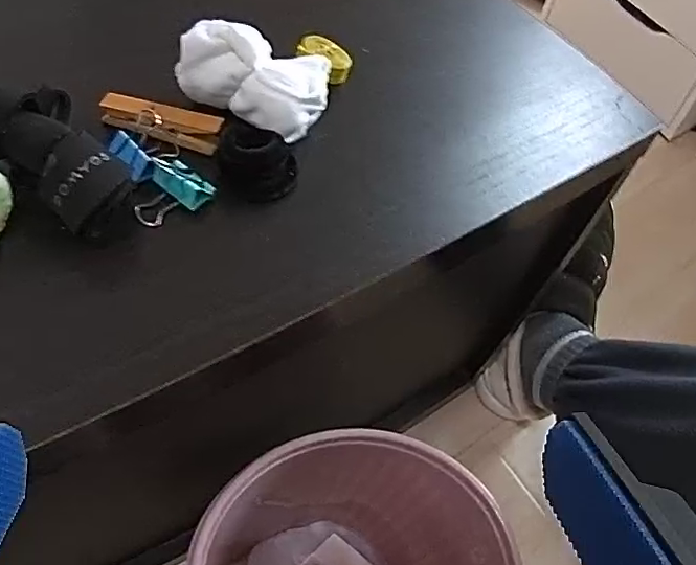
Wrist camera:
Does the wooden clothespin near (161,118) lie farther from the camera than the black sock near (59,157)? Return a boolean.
true
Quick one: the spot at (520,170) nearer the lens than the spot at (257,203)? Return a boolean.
false
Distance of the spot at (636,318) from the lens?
80.3 centimeters
